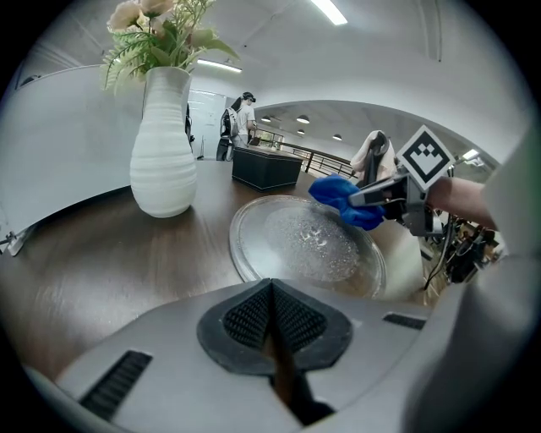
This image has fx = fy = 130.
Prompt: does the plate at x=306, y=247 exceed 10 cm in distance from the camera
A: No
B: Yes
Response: B: Yes

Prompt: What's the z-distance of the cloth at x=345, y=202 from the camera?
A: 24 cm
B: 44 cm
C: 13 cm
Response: A: 24 cm

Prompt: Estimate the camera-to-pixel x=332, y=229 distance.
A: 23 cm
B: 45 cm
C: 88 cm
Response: A: 23 cm

